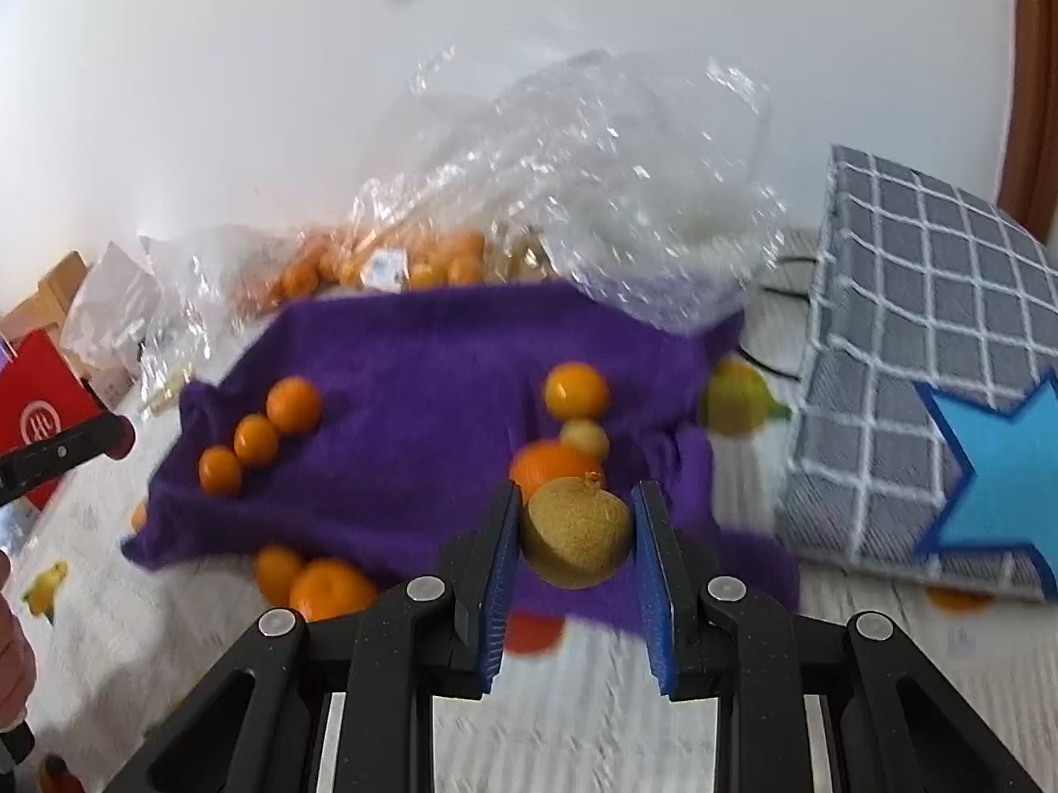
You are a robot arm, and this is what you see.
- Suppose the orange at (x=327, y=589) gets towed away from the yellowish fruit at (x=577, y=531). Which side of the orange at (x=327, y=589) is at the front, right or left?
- Left
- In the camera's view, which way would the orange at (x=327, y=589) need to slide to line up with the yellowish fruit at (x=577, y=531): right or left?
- Right
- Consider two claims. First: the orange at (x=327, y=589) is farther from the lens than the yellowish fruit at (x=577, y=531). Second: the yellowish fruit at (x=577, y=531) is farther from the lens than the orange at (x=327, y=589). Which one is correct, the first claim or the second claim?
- The first claim
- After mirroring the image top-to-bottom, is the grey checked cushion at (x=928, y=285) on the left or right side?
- Right
